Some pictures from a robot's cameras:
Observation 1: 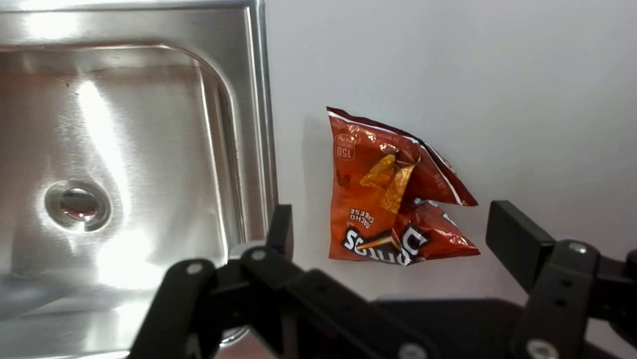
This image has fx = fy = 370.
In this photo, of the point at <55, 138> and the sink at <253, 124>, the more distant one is the point at <55, 138>.
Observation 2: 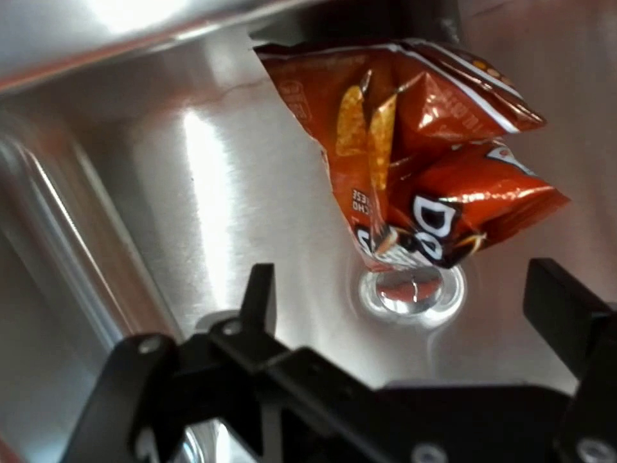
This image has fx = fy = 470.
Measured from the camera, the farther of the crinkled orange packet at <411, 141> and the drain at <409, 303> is the drain.
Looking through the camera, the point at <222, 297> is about 12.3 inches away.
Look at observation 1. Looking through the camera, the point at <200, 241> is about 17.9 inches away.
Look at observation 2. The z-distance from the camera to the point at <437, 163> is 7.5 inches.
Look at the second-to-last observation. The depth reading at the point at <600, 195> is 15.3 inches.
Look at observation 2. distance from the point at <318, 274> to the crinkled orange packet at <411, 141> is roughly 5.1 inches
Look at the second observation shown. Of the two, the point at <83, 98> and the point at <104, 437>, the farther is the point at <83, 98>.
